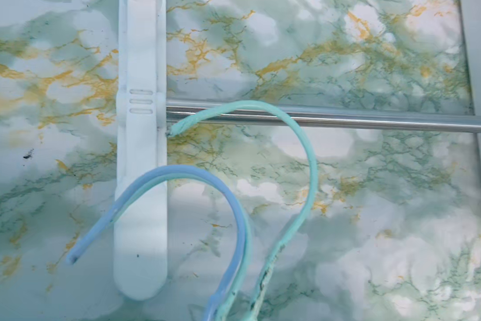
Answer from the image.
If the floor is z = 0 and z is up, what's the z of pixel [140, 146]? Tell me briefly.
It's 1.6 inches up.

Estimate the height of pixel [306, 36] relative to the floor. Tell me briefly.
It's 0.0 inches up.

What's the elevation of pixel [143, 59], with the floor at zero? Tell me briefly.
It's 1.6 inches up.

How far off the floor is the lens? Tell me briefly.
It's 9.4 inches up.

